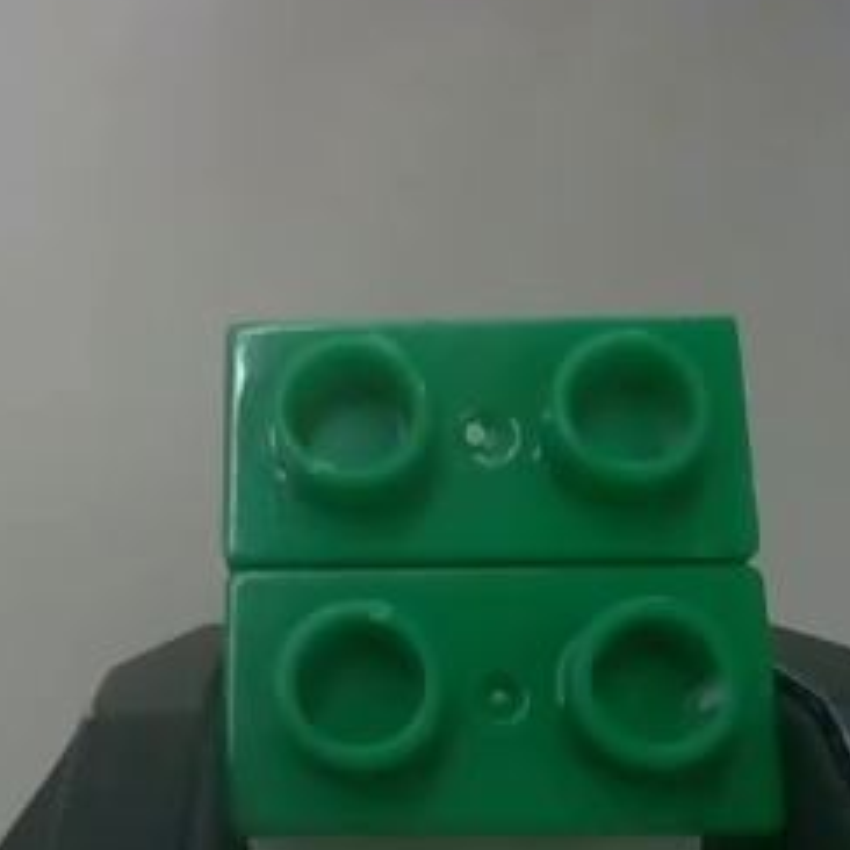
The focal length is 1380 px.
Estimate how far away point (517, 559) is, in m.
0.087
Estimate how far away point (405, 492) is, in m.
0.088
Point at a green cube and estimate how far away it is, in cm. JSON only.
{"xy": [541, 437], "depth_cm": 8.8}
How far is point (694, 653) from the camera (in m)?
0.083
